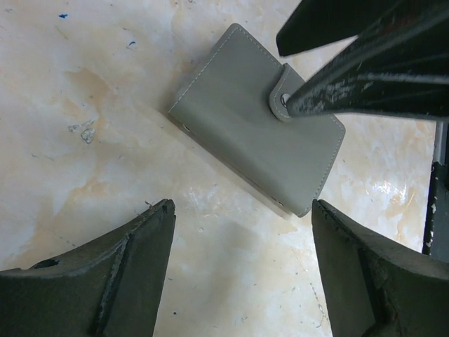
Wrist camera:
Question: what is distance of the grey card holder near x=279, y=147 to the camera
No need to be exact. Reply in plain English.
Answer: The camera is 0.18 metres from the grey card holder near x=279, y=147.

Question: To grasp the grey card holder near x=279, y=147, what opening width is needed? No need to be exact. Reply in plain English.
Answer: 0.11 metres wide.

